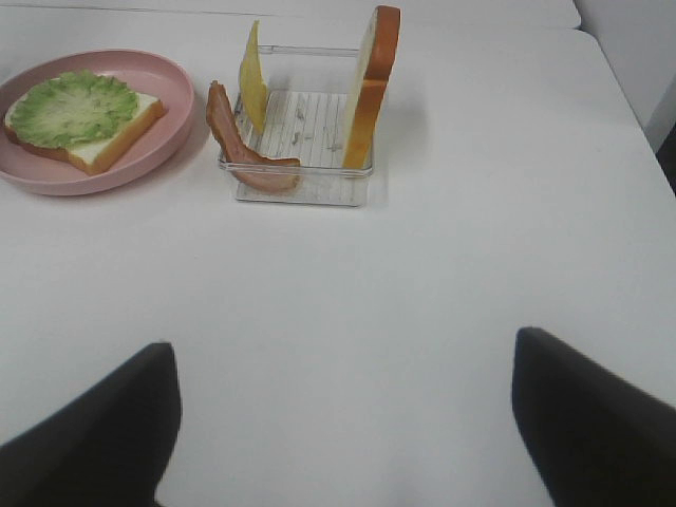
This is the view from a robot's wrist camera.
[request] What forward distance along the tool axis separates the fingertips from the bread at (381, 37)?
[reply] Roughly 351 mm ahead of the tips.
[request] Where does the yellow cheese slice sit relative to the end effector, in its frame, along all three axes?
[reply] 76 mm to the left, 22 mm up and 441 mm forward in the gripper frame.
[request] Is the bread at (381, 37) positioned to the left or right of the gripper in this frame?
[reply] Pretty sure it's right.
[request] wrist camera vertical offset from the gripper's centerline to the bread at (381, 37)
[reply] Roughly 68 mm up.
